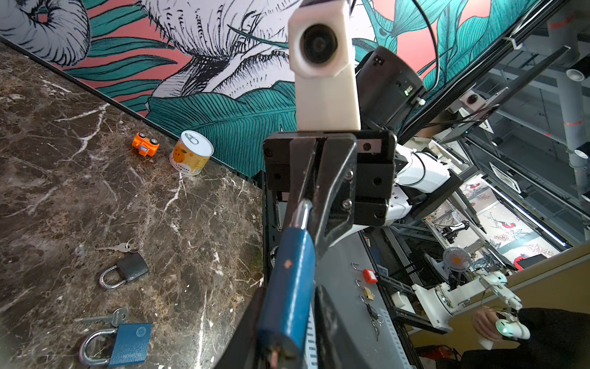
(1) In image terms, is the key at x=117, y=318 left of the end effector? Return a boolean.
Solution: True
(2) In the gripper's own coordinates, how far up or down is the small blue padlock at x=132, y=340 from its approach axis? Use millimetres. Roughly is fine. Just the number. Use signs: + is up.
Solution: -176
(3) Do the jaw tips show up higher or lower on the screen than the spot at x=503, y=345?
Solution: Higher
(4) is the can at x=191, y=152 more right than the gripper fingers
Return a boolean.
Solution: False
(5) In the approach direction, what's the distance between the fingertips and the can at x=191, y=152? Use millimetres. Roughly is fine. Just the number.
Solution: 358
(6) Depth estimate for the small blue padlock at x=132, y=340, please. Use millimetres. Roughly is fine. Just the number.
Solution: 239
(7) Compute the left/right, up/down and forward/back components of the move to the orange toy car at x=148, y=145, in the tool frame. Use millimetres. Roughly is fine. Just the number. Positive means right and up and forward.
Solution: (-278, -45, 344)
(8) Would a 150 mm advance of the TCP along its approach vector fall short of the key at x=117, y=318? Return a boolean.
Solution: False
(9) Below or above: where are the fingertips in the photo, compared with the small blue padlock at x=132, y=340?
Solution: Above
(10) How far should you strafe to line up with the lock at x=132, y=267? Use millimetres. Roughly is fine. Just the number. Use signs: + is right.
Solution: -212
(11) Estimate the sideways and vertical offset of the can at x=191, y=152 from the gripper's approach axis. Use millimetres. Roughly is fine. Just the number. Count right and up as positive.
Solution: (-202, -65)
